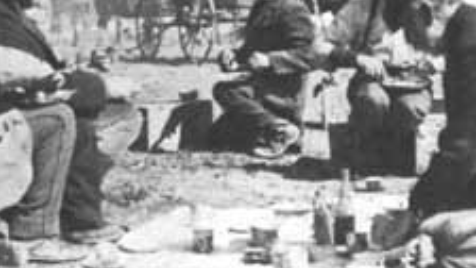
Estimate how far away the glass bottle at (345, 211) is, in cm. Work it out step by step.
Opposite edges: (344, 168), (344, 246)
Real size ≈ 35.1 cm
Size in pixels = 246 − 168 = 78 px
Focal length ≈ 1190 px
Distance = focal length × real size / size in pixels = 1190 × 35.1 / 78 = 535.5 cm
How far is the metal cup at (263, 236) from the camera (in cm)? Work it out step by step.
Opposite edges: (249, 237), (278, 237)
Real size ≈ 12.8 cm
Size in pixels = 278 − 249 = 29 px
Distance = focal length × real size / size in pixels = 1190 × 12.8 / 29 = 525.2 cm
